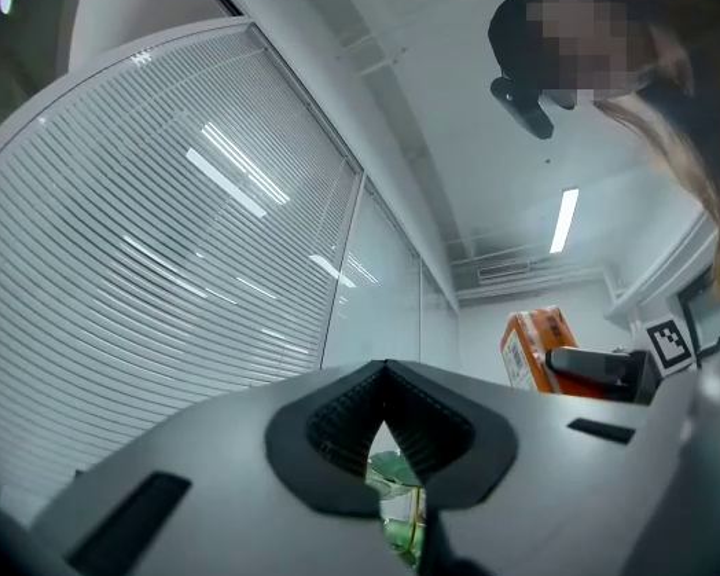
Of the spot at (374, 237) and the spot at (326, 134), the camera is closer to the spot at (326, 134).
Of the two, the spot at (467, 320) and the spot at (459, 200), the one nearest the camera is the spot at (459, 200).
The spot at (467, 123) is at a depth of 1.50 m.
